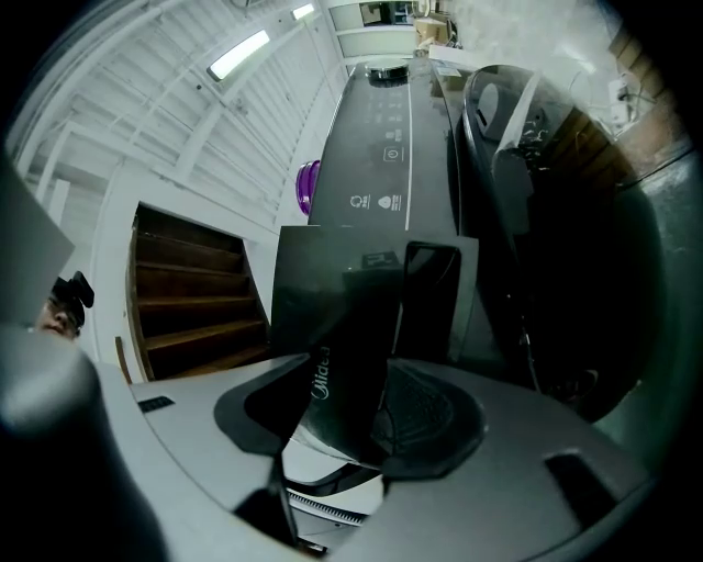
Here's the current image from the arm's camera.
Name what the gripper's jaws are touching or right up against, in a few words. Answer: front of a black appliance
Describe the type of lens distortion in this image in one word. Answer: fisheye
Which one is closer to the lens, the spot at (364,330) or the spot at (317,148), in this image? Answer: The spot at (364,330)
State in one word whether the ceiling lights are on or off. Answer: on
